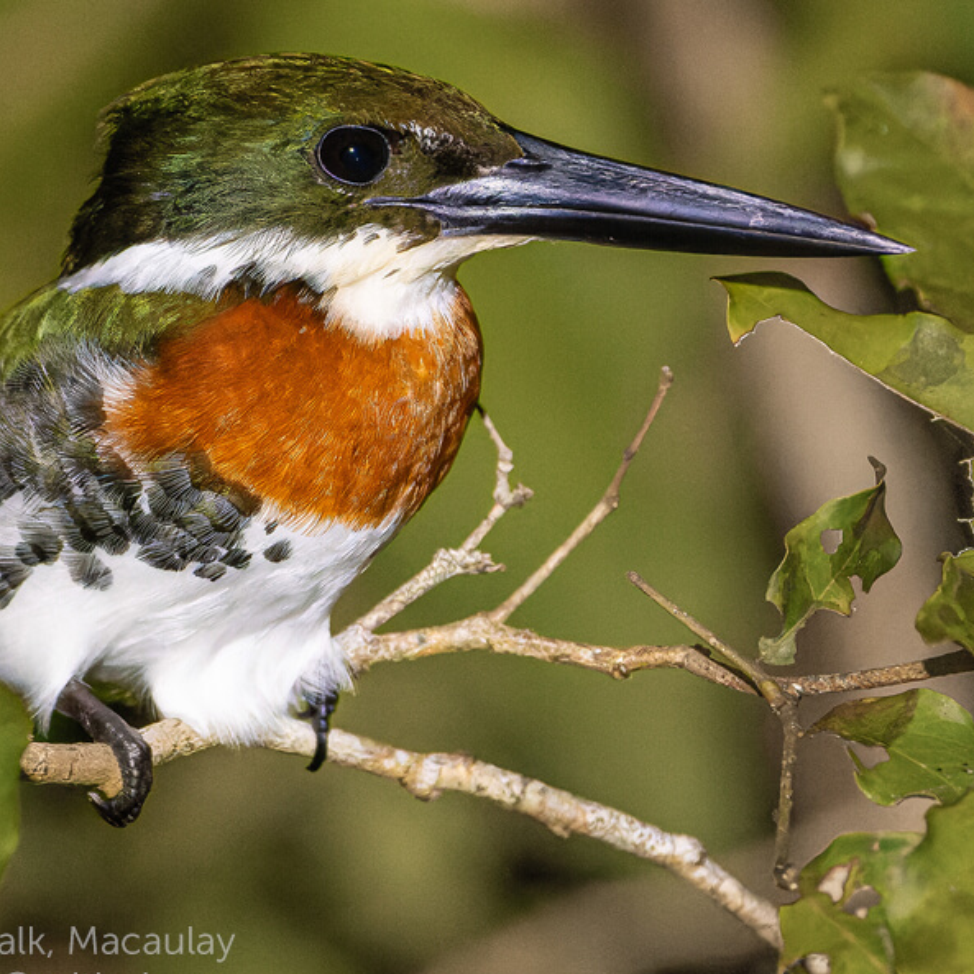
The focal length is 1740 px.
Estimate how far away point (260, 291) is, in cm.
17.8
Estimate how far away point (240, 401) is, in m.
0.173
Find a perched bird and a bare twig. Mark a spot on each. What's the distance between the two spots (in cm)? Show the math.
Perched bird: pixel (247, 386), depth ≈ 17.3 cm
Bare twig: pixel (450, 779), depth ≈ 18.1 cm
Gap in the image plane ≈ 4.5 cm
Depth gap = 18.1 - 17.3 = 0.8 cm
Total distance = √(gap in the image plane² + depth gap²) = √(4.5² + 0.8²) = 4.6 cm
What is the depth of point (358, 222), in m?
0.175
